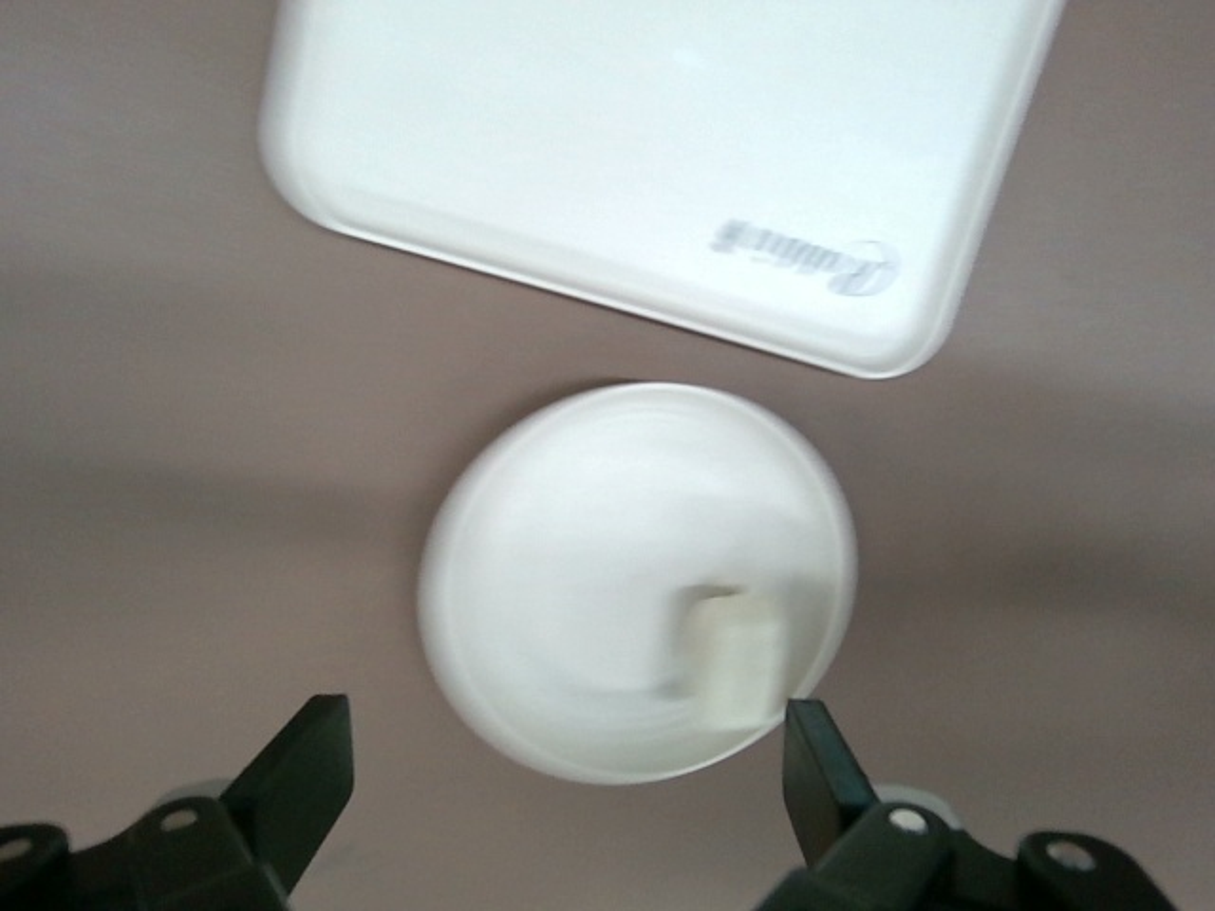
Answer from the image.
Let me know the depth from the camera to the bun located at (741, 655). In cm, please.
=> 35.4 centimeters
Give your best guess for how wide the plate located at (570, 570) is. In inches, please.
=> 8.5 inches
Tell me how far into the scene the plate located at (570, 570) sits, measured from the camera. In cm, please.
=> 35.5 centimeters
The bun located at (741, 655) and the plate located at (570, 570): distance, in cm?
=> 9.2 centimeters
